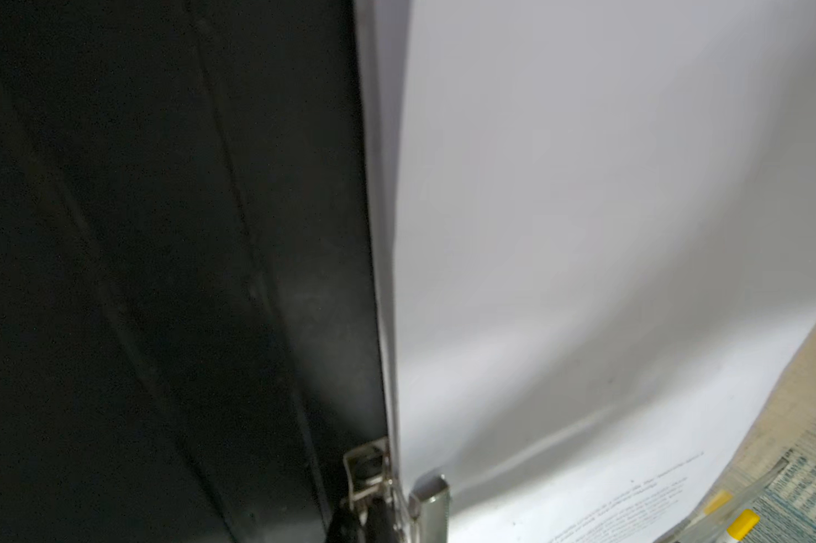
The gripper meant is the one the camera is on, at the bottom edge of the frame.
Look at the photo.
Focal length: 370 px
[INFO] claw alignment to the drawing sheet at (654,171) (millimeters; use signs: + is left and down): -54, -78
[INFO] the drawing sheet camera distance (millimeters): 71
